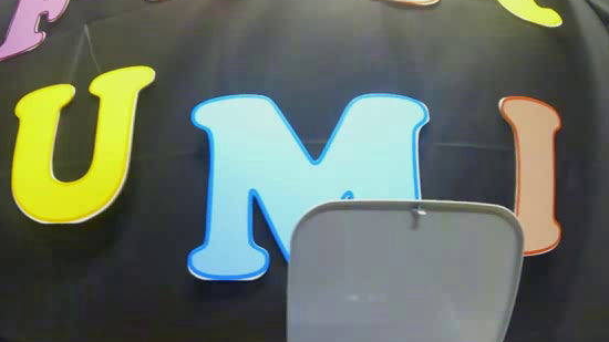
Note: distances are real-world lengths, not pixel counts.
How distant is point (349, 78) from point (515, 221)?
374mm

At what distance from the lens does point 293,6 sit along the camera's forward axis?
23.18 inches

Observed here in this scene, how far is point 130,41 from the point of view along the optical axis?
1.858 feet

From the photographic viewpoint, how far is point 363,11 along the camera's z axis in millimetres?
584

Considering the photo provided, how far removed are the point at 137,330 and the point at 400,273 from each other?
449 mm

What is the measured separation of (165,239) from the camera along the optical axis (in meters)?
0.488

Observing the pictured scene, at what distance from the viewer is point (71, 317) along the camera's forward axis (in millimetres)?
455

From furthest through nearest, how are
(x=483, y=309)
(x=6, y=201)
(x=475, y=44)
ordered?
(x=475, y=44) > (x=6, y=201) > (x=483, y=309)

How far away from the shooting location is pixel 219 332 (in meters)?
0.464

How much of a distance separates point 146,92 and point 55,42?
262 mm

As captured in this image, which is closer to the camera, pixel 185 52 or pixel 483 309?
pixel 483 309

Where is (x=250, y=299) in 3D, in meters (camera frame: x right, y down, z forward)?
(-0.076, 0.208, 0.471)

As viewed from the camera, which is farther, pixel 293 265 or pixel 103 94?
pixel 103 94

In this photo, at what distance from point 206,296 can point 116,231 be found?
0.606 feet

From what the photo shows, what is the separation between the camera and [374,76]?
539mm

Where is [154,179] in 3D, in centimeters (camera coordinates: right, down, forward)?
(-22.6, 0.8, 50.5)

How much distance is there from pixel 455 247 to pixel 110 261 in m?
0.492

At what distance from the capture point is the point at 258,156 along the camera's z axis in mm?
501

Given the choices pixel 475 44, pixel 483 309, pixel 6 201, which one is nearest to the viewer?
pixel 483 309

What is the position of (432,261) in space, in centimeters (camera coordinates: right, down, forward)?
(9.7, 7.2, 24.2)

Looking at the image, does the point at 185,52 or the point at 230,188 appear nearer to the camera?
the point at 230,188

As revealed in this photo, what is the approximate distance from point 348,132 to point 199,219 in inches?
10.17

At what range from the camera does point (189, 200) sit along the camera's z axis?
1.637ft
